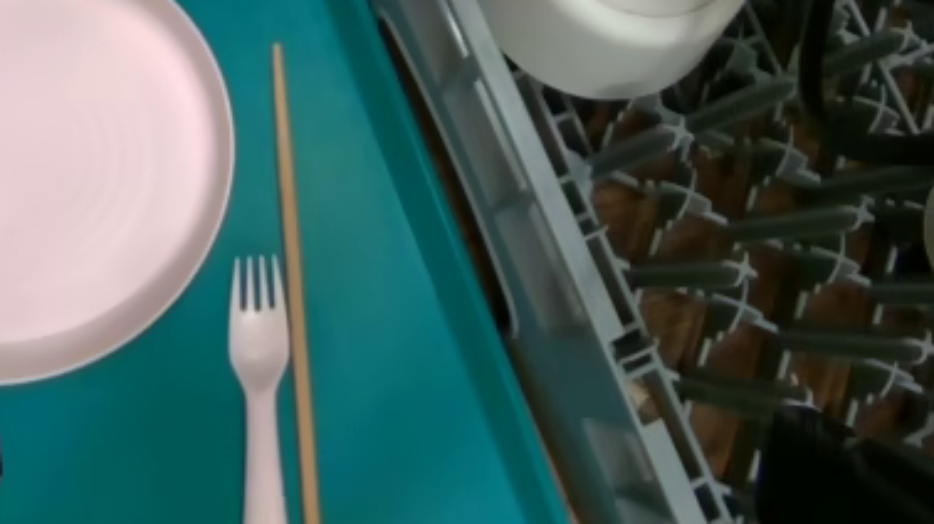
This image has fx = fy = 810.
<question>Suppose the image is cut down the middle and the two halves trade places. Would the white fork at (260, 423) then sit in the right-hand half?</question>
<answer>yes</answer>
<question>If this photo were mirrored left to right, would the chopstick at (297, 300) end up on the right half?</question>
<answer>yes</answer>
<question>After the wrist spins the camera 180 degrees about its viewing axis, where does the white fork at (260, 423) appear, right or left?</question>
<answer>right</answer>
